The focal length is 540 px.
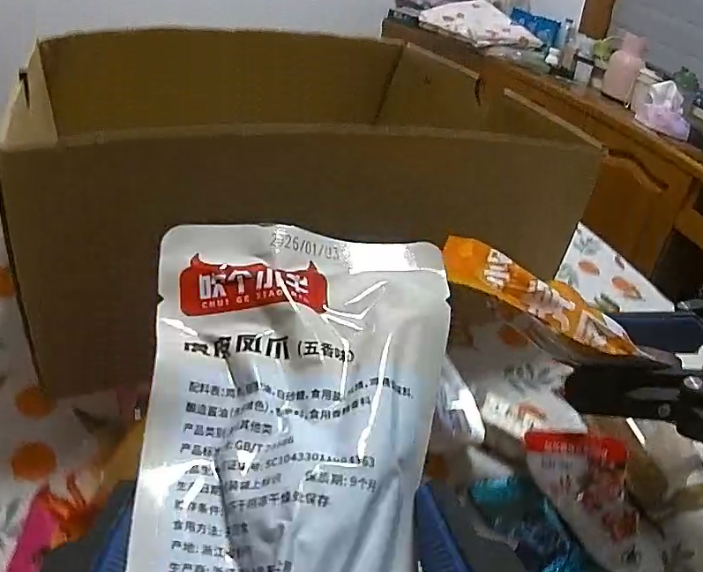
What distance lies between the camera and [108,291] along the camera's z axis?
0.198 m

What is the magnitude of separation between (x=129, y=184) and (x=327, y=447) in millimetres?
122

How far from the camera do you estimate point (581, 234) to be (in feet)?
1.564

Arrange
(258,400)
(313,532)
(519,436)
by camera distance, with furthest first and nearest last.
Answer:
1. (519,436)
2. (258,400)
3. (313,532)

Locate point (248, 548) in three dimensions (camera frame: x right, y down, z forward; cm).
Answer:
(-1.9, 4.9, 9.2)

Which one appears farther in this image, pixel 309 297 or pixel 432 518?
pixel 309 297

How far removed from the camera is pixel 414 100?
0.432 metres

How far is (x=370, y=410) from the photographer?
0.369 ft

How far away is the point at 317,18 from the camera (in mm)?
2099

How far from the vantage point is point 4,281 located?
276mm

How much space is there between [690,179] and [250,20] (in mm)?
1673

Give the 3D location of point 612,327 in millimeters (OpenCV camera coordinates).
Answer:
(97, 13, 183)

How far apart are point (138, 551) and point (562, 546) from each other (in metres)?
0.165

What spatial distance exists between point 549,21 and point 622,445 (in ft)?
6.644

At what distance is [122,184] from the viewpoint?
17.4 centimetres

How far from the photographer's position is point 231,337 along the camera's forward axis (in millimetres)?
123

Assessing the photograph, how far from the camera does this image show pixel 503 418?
24.4 cm

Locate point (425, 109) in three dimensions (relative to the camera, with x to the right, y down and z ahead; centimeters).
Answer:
(6.2, -14.3, 42.0)

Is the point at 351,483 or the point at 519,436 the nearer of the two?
the point at 351,483

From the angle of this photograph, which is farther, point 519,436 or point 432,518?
point 519,436

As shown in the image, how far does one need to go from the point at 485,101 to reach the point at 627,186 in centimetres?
120.2

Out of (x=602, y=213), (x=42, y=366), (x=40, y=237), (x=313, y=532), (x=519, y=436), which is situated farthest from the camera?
(x=602, y=213)

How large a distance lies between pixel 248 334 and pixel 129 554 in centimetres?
5.7
